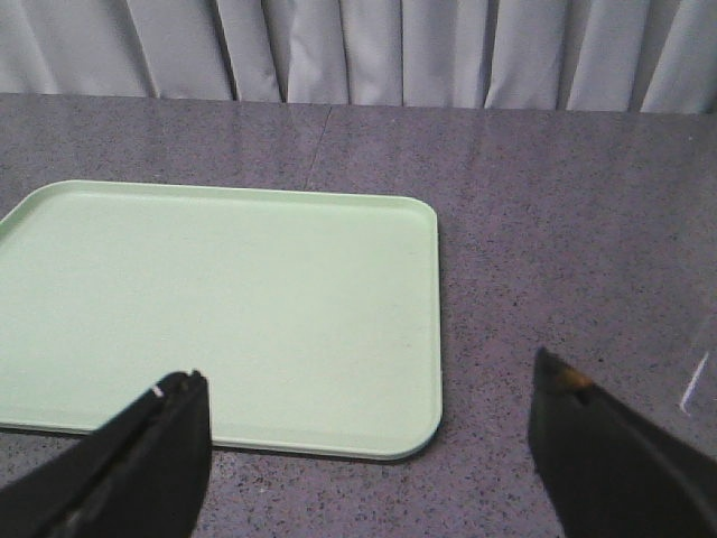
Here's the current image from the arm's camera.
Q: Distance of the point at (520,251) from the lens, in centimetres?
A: I'd say 46.5 centimetres.
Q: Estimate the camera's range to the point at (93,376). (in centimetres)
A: The camera is 35.9 centimetres from the point at (93,376).
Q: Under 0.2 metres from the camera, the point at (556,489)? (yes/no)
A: Yes.
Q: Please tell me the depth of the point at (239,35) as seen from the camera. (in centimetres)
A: That's 68.0 centimetres.
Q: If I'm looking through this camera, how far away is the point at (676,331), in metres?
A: Around 0.390 metres.
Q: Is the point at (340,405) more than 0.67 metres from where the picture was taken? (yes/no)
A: No.
